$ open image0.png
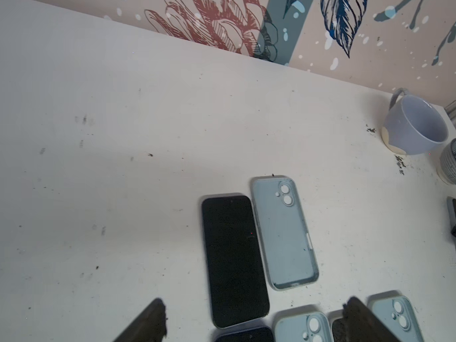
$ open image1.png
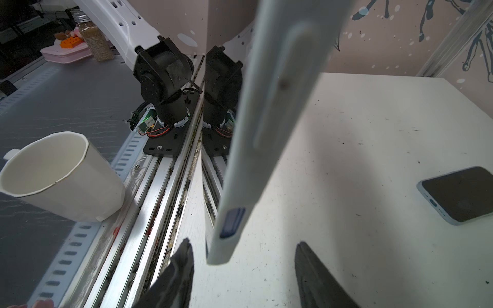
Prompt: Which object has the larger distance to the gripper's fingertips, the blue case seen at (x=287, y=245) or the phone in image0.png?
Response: The blue case.

